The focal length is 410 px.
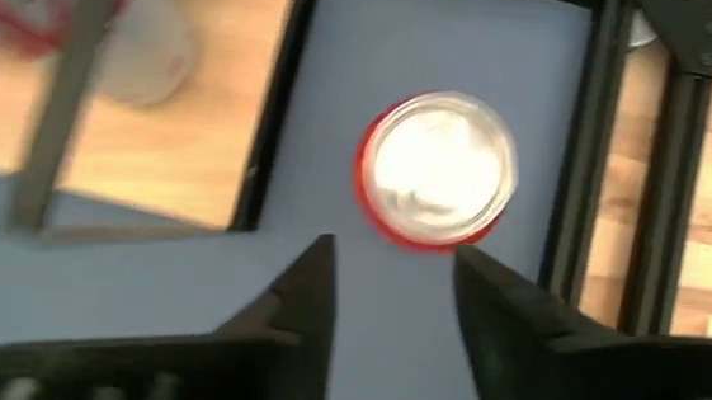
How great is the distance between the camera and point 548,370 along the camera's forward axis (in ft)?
0.204

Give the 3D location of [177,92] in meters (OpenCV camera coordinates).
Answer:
(-0.103, -0.062, 0.236)

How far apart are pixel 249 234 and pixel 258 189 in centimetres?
2.8

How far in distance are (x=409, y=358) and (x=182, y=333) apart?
5.51 inches

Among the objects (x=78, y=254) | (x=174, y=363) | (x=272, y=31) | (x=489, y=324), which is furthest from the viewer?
(x=78, y=254)

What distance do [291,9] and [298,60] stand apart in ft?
0.132

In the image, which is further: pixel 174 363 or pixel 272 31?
pixel 272 31

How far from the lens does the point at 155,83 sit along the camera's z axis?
21.8 cm

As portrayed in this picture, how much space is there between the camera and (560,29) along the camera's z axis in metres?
0.265

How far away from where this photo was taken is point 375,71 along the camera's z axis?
271 millimetres

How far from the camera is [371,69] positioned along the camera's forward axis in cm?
27.1

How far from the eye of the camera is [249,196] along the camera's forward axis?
0.820 ft

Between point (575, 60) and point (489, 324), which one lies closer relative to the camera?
point (489, 324)

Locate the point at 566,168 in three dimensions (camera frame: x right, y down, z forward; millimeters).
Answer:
(134, -20, 259)

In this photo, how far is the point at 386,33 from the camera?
27.4cm

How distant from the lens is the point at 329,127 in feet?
0.866

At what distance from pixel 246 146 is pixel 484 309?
0.180m

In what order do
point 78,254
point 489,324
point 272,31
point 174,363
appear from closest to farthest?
point 174,363
point 489,324
point 272,31
point 78,254

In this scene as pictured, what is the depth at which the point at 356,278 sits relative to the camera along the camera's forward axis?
0.822 feet

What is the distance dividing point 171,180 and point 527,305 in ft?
0.706

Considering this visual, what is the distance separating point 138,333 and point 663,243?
0.328 metres

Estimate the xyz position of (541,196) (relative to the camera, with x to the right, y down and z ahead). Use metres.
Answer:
(0.115, -0.002, 0.253)

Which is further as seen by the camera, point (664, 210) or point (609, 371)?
point (664, 210)
